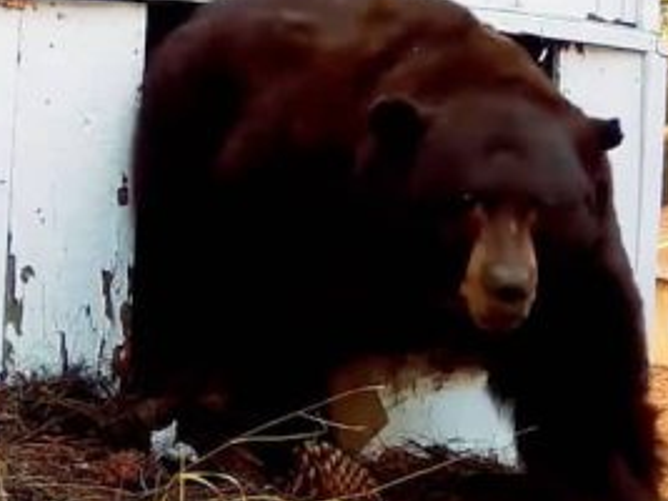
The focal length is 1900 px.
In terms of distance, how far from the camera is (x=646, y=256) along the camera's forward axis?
614cm

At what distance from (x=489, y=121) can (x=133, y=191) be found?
4.18ft

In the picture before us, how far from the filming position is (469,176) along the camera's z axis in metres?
4.03

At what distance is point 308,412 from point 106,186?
2.92ft

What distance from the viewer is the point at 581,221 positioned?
13.6ft

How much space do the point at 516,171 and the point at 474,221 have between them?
0.14 m

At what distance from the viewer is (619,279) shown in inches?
173

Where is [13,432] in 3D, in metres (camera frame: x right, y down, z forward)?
(-0.76, 0.43, 4.46)

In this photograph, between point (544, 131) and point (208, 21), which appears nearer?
point (544, 131)

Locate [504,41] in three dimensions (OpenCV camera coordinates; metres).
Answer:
(0.42, -0.51, 4.70)

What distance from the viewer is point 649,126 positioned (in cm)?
612

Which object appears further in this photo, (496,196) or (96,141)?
(96,141)

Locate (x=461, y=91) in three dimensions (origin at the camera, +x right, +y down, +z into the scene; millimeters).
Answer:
(287, -359, 4309)

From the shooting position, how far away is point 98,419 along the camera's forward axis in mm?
4622

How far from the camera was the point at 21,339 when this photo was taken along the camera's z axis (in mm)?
4833

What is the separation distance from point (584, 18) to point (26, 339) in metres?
2.14

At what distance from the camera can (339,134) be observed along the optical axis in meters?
4.47

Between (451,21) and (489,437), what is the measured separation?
1648mm

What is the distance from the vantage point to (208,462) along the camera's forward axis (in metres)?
4.38

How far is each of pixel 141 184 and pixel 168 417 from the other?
0.71 meters
